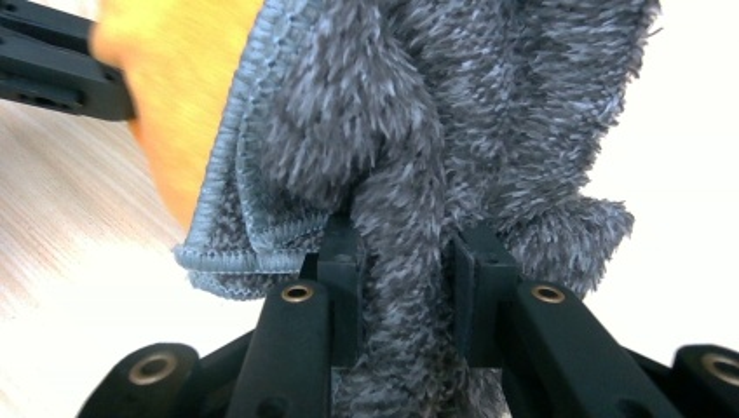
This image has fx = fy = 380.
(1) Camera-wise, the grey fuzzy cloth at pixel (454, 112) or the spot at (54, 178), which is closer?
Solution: the grey fuzzy cloth at pixel (454, 112)
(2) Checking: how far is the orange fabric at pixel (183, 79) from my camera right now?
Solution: 12.2 cm
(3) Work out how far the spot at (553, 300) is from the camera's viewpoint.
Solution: 6.8 cm
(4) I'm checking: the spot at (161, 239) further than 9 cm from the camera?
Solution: yes
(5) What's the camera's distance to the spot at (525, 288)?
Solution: 7.1 cm
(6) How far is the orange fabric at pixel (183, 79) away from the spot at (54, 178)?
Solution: 13.0 cm
